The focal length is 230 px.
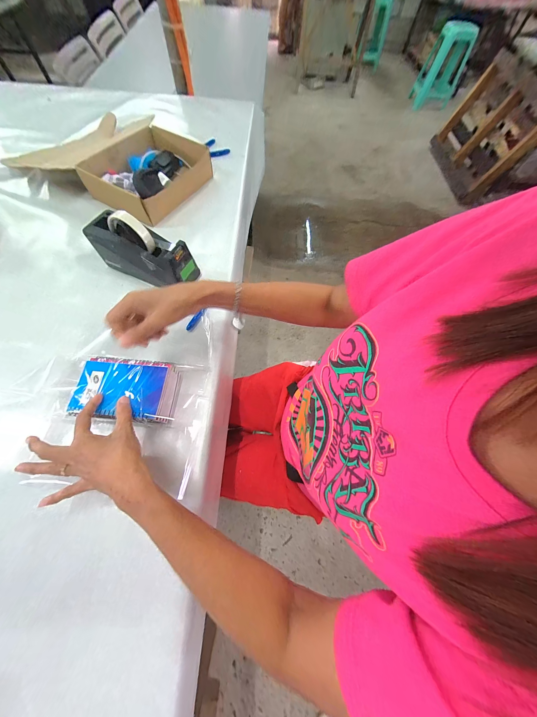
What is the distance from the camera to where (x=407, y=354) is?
0.629 feet

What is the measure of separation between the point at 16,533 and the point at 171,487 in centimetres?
20.8

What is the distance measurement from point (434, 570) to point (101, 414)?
40.3cm

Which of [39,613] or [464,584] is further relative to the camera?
[39,613]

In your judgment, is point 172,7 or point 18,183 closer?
point 18,183

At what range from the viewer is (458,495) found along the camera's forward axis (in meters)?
0.143

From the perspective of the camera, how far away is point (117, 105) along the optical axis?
2.583 feet

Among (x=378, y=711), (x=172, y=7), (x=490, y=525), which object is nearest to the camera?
(x=490, y=525)

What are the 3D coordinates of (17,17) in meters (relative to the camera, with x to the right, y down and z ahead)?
(-1.406, -1.905, 1.263)

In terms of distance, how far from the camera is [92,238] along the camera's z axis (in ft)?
1.424

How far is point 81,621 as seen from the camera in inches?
10.81

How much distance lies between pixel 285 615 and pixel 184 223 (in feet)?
2.312

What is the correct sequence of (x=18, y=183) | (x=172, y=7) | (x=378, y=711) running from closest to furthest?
(x=378, y=711)
(x=18, y=183)
(x=172, y=7)

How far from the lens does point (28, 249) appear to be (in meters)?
0.517

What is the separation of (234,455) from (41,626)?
374mm

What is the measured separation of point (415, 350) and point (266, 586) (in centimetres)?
27.6

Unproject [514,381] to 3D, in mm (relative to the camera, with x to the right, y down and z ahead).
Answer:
(141, 13, 130)

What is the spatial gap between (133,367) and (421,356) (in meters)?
0.383

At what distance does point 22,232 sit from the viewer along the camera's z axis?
1.736 ft

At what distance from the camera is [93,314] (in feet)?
1.529

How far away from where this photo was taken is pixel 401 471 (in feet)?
0.599

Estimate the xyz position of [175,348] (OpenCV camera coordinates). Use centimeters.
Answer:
(-18.0, -1.9, 43.8)

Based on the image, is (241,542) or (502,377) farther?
(241,542)
